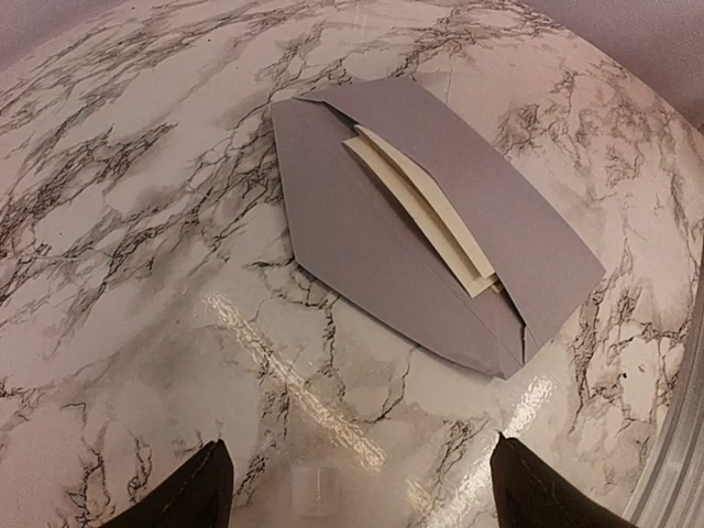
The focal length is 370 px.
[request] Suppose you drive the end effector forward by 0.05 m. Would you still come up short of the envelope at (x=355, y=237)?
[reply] Yes.
